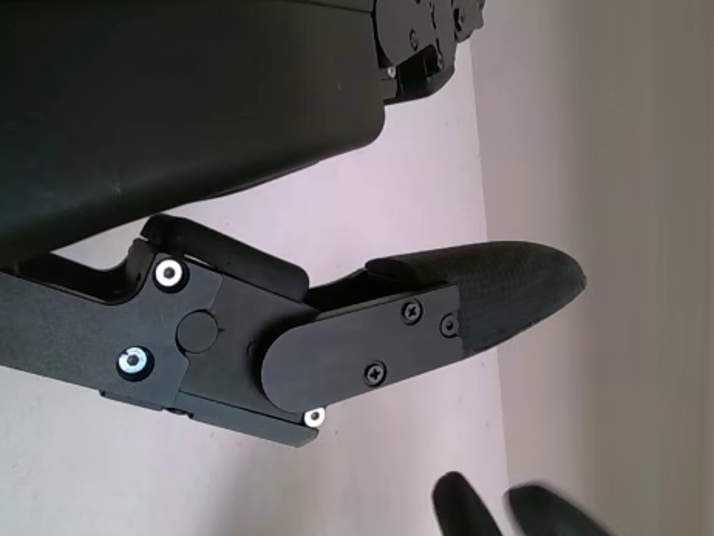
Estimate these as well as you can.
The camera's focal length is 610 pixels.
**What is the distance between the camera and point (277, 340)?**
8.4 cm

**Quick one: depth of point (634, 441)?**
52.7 cm

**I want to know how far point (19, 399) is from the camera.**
13.4 cm

